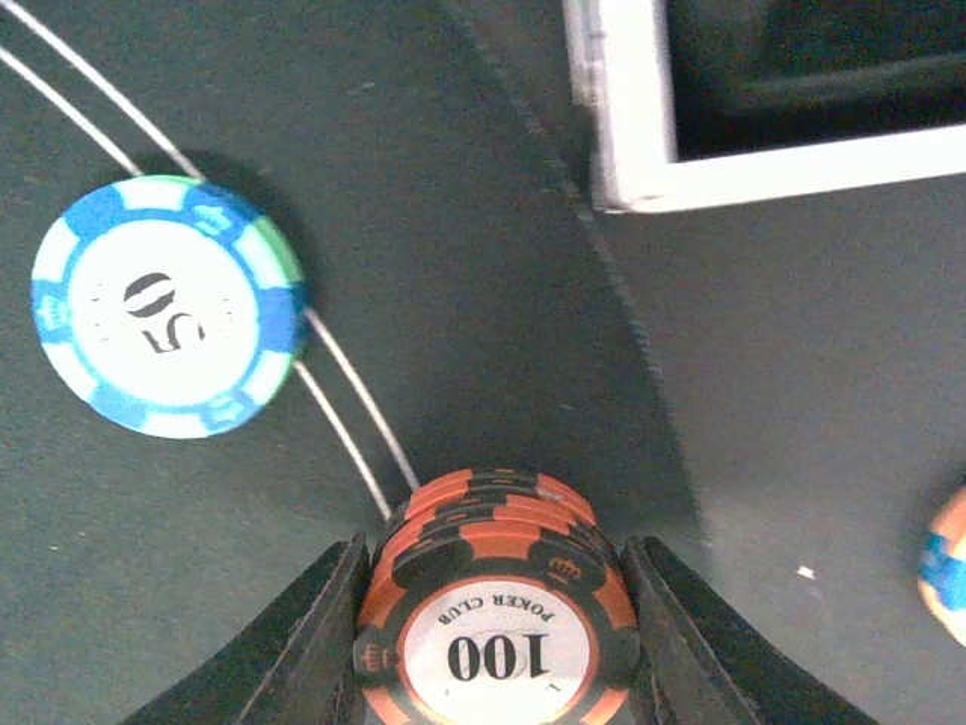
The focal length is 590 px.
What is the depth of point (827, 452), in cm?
10.4
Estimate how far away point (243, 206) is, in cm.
8.8
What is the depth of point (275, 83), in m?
0.087
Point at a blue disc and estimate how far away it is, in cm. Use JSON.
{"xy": [169, 286], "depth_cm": 8.7}
